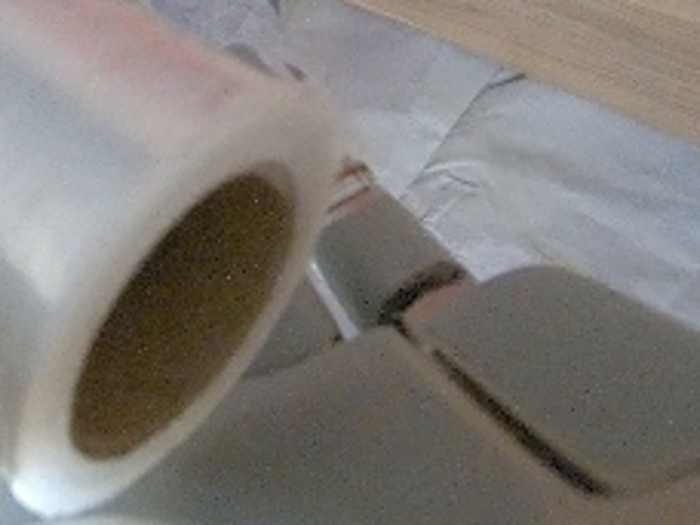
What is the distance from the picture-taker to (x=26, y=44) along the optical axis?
2.41 inches

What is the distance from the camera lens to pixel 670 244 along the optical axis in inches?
23.09

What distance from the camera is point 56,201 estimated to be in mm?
56

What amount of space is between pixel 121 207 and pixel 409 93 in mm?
639

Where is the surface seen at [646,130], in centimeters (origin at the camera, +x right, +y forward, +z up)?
(20.1, 61.2, 9.3)

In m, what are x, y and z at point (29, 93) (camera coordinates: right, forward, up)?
(-0.030, 0.059, 0.015)

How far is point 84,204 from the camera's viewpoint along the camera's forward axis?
2.19 inches

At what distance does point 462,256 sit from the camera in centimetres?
62.4

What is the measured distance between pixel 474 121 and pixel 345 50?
0.142 meters

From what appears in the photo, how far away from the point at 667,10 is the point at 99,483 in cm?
45.0

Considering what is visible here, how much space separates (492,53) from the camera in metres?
0.640

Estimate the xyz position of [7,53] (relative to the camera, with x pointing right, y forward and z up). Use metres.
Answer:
(-0.033, 0.061, 0.019)

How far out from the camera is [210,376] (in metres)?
0.075

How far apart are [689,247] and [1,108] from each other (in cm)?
57.9

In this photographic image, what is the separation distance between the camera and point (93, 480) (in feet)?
0.212

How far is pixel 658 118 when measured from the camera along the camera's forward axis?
58.6 cm
